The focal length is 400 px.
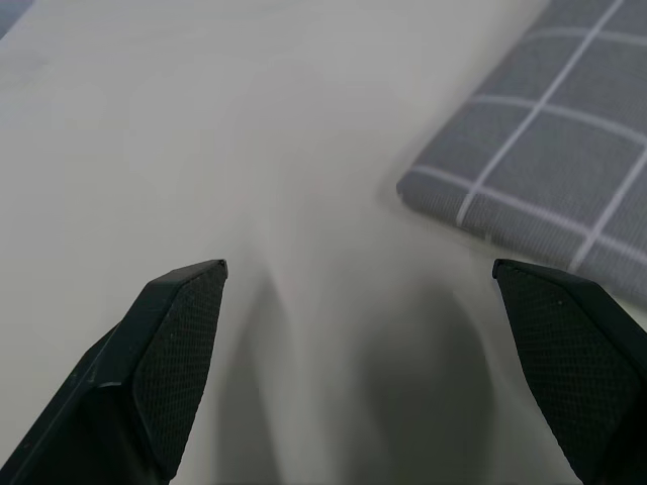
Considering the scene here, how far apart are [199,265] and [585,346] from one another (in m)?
0.081

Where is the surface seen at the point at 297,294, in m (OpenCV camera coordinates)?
(-0.008, 0.015, 0.125)

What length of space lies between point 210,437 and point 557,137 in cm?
13.6

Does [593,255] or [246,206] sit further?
[246,206]

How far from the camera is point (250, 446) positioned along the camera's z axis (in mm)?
100

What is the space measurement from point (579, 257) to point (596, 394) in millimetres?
51

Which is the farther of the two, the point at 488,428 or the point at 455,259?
the point at 455,259

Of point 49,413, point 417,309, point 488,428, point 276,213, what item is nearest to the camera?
point 49,413

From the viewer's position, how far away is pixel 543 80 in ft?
0.469

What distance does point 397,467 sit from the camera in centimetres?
9.2

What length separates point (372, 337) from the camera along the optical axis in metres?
0.112

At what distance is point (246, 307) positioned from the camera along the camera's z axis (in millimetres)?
125

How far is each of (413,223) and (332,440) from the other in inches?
2.75

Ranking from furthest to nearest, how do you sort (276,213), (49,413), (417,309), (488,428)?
(276,213), (417,309), (488,428), (49,413)

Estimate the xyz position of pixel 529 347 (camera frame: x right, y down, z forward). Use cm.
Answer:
(4.3, 2.2, 8.3)

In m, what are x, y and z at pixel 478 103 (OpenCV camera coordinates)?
(0.057, -0.052, 0.146)

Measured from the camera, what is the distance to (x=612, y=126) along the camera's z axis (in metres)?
0.124

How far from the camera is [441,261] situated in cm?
12.0

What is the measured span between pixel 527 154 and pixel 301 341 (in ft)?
0.299

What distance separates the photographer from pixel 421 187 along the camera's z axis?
0.132 m

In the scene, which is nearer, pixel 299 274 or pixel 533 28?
pixel 299 274

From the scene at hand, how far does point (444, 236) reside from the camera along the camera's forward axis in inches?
4.91

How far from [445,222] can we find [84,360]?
0.104m
